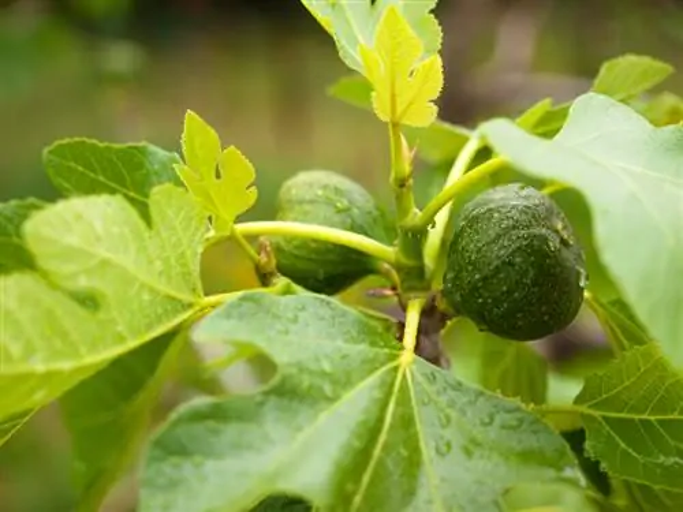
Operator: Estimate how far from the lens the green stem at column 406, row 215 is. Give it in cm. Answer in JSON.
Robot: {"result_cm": 58.1}
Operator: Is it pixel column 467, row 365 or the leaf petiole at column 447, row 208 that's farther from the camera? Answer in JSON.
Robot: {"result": "pixel column 467, row 365"}
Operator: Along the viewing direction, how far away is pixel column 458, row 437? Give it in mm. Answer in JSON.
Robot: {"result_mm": 508}
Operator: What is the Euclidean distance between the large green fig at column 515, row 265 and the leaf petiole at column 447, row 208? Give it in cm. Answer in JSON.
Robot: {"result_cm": 5.8}
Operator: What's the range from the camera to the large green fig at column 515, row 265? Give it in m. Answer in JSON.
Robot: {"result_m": 0.554}
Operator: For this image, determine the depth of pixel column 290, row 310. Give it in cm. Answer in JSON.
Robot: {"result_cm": 51.2}
